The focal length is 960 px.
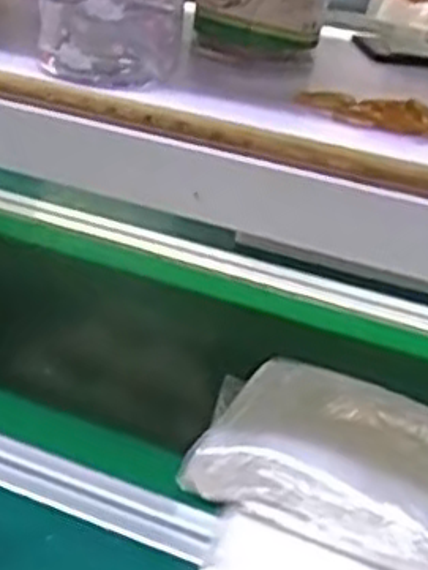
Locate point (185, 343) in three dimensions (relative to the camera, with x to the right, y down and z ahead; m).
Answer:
(-0.038, 0.075, 1.260)

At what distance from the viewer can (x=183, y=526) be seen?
22.05 inches

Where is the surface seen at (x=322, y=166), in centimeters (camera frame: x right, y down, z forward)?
(5.1, -5.6, 46.0)

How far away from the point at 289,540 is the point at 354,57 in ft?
1.09

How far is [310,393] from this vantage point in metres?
0.62

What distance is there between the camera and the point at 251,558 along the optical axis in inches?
20.92

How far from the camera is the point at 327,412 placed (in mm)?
596

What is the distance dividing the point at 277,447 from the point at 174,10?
250mm

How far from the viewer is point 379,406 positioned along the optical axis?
622 mm

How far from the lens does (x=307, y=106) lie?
52.2cm

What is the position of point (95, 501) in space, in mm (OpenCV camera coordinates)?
(-68, 124, 557)

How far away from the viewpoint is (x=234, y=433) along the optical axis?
0.57 meters

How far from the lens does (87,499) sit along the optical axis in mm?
557

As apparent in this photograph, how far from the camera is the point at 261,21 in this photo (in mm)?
565

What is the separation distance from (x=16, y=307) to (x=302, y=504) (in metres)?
0.39

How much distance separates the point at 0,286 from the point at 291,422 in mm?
334
